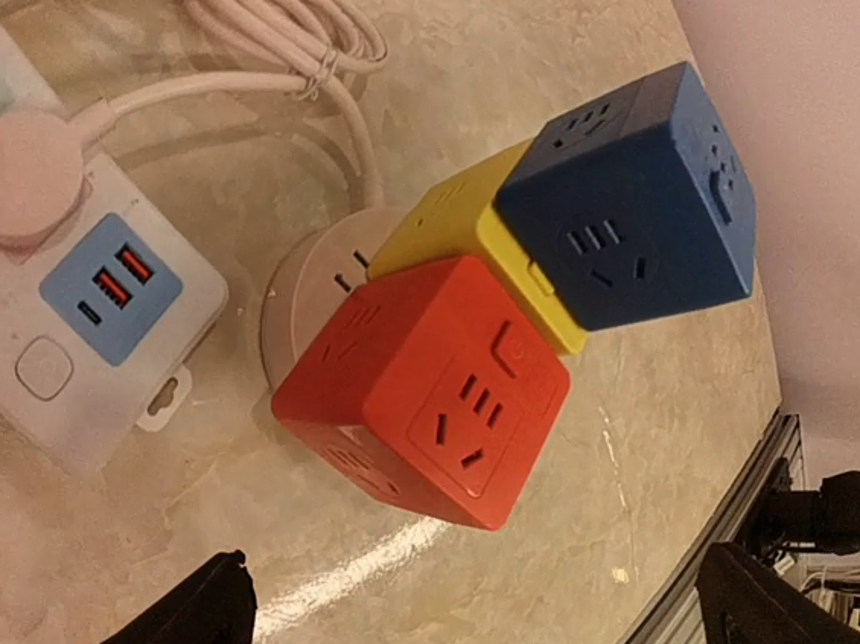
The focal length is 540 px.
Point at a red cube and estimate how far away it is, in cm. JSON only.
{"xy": [422, 392], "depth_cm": 13.3}
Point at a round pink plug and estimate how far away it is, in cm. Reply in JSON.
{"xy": [26, 174], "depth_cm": 10.6}
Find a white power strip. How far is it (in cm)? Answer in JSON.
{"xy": [93, 332], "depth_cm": 12.8}
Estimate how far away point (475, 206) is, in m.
0.164
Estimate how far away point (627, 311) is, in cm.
16.3
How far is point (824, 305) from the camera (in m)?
0.627
